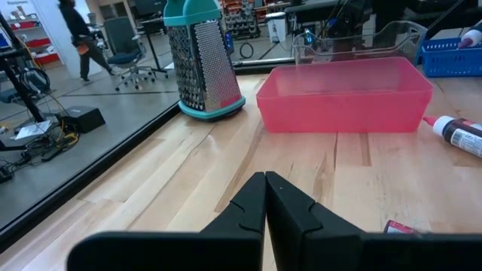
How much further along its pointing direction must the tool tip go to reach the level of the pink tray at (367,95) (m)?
Around 0.245 metres
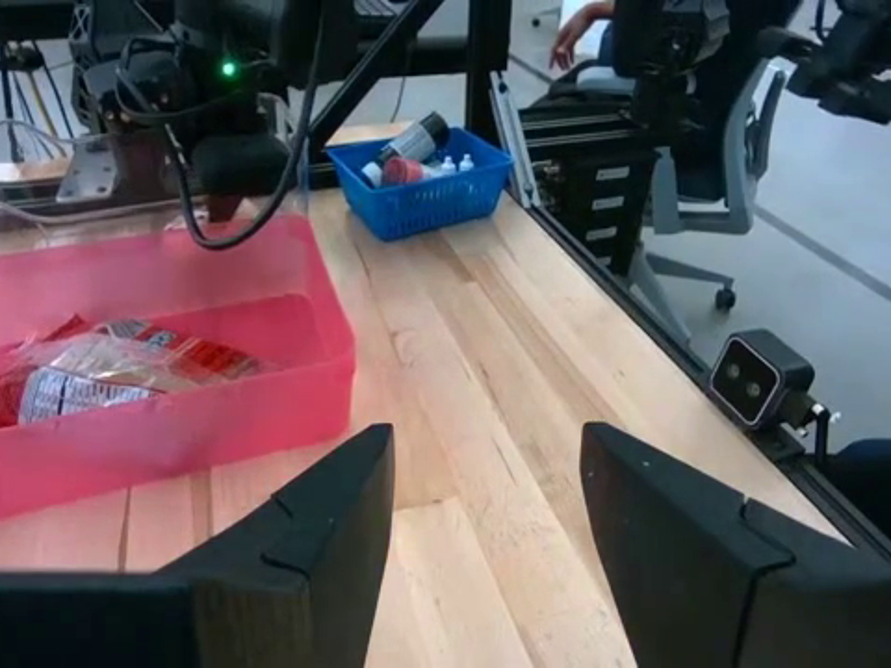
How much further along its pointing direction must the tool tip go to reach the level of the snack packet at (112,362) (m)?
Around 0.239 metres
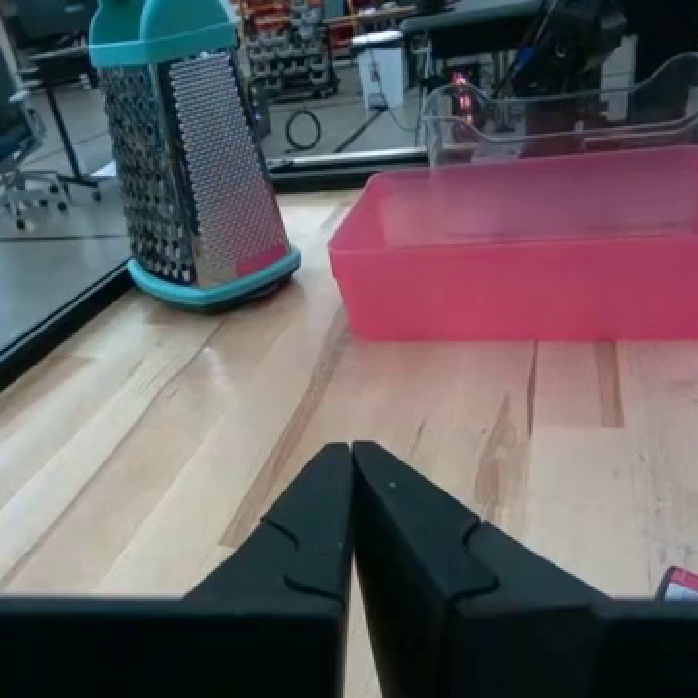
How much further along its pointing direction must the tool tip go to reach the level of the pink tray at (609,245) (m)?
Around 0.246 metres
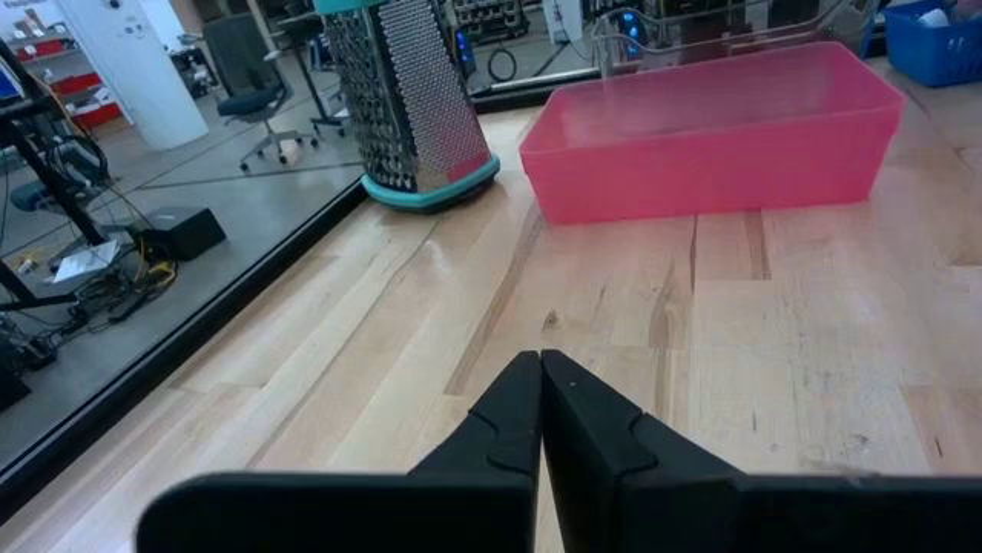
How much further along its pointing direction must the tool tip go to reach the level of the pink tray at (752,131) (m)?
Around 0.241 metres
